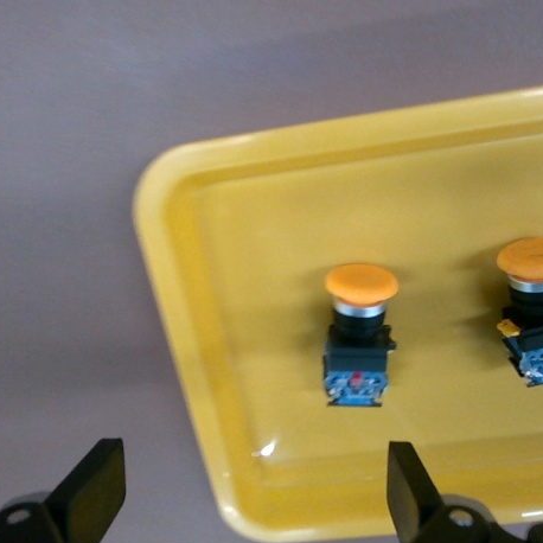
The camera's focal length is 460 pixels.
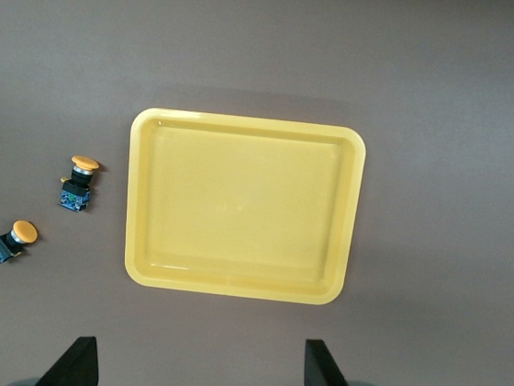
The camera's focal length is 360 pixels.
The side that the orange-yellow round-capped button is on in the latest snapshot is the left.
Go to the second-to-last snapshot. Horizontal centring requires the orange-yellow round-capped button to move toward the left.
